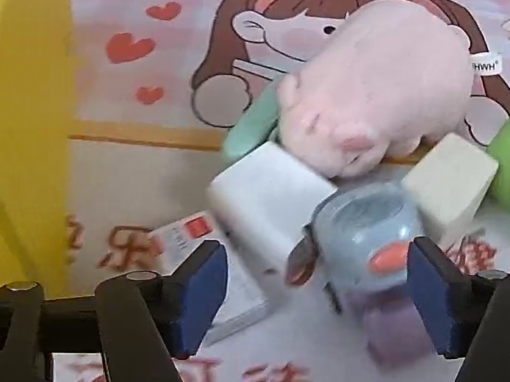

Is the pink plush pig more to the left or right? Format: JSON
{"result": "right"}
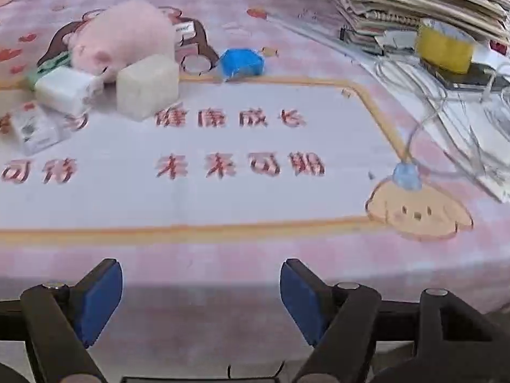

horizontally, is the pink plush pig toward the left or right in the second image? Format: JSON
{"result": "left"}
